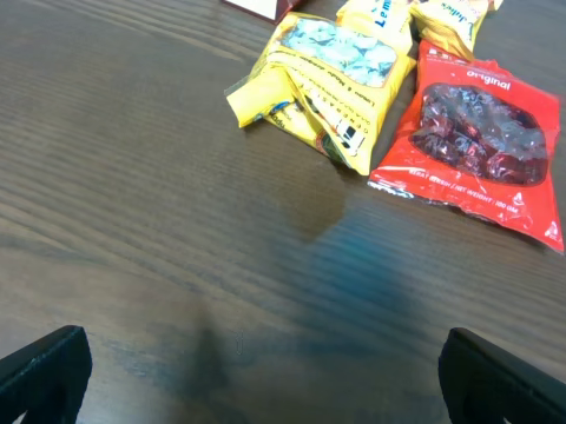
State the lateral offset of the red packet at pixel 467,159 with respect to the gripper tips. Tell me briefly.
Estimate: 123 millimeters right.

left or right of the gripper, the yellow packet at pixel 452,30? Tell me briefly.
Right, that's it.

Depth estimate for the red packet at pixel 467,159, please. Tell me briefly.
Estimated at 228 millimeters.

According to the camera on the gripper, do we move up or down to point at the yellow packet at pixel 452,30? Tell me briefly.
Should be up.

How far in front of the end effector tip, along its axis, is the yellow packet at pixel 452,30? Answer in a sentence.
That'd be 258 millimeters.

